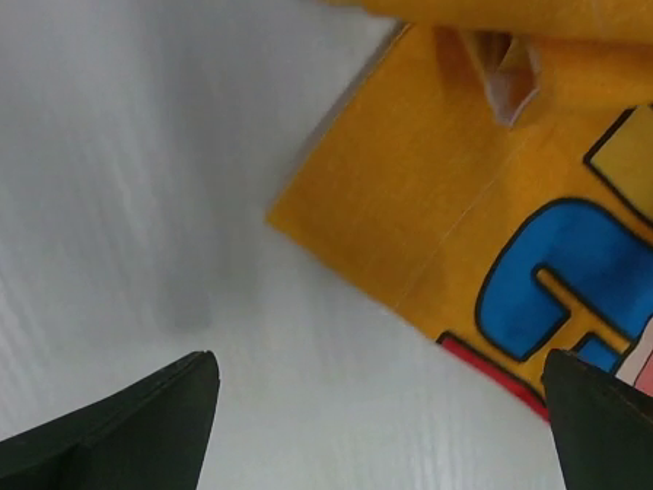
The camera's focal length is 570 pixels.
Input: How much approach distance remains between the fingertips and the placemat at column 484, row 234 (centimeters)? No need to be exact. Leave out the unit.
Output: 4
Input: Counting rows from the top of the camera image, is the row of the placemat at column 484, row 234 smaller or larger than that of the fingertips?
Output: smaller
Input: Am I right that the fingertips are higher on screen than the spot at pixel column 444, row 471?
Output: yes
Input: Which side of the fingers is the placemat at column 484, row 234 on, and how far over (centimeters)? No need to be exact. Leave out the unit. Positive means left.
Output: -3
